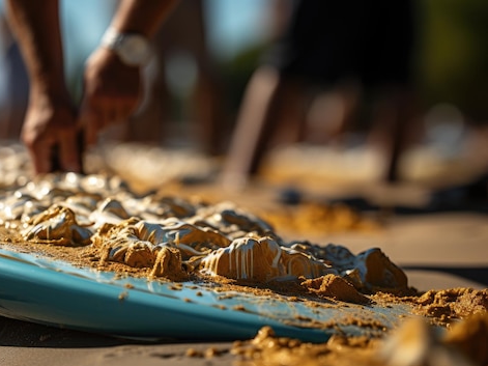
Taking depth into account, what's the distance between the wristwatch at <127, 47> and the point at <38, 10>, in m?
I'd say 0.113 m.
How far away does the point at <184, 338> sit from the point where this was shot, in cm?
Approximately 85.3 cm.
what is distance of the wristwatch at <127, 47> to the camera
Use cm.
It's 119.8 cm away.
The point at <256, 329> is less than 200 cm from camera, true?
Yes
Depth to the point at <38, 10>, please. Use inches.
47.4 in, roughly.
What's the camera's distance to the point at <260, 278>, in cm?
Looks like 92.2 cm.
